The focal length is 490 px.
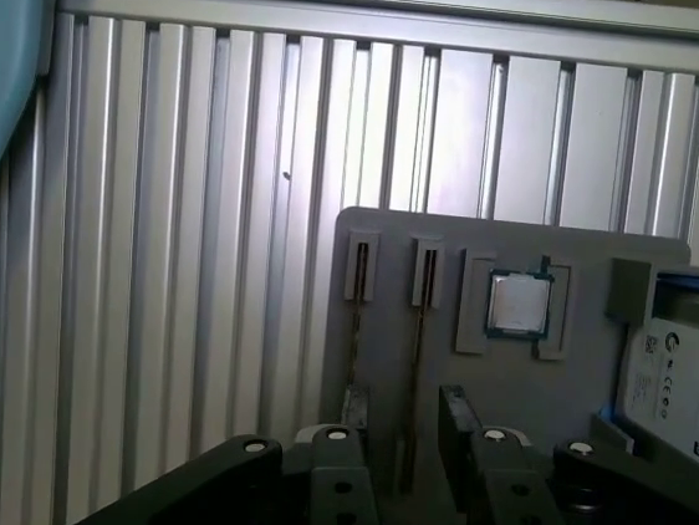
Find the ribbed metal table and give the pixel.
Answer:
(157, 273)

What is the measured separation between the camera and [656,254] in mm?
275

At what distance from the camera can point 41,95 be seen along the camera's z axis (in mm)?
284

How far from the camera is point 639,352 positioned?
25.9 cm

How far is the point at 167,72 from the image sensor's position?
0.282m

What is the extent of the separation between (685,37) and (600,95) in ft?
0.195

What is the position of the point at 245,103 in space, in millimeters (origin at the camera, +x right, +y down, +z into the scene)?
(-59, -90, 282)

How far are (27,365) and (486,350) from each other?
27.1 centimetres

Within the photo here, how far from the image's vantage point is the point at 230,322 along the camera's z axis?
29.1 cm

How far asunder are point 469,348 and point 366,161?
0.399 feet

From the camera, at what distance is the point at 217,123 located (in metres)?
0.285

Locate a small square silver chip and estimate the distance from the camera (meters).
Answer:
(515, 302), 0.267 meters

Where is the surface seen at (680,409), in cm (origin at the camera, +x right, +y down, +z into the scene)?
(15.6, 7.0, 22.3)

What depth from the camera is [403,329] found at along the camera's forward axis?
280mm

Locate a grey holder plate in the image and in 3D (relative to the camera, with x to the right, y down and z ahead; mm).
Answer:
(515, 241), at (94, -12, 275)

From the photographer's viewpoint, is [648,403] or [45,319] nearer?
[648,403]

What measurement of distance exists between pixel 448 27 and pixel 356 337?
0.183 meters

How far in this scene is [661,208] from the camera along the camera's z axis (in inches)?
11.04

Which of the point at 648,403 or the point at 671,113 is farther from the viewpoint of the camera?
the point at 671,113

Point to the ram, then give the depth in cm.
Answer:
(414, 361), 28.0 cm
